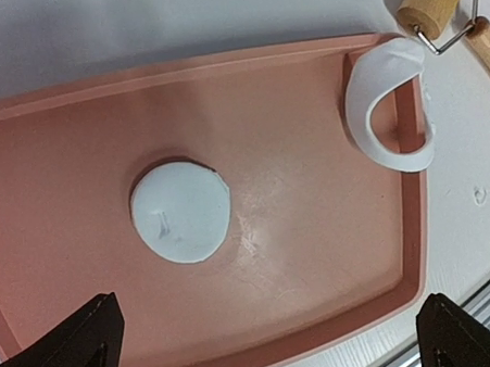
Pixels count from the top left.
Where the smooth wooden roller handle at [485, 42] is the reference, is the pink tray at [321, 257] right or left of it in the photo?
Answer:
Left.
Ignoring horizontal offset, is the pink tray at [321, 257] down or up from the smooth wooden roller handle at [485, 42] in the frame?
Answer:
Down.
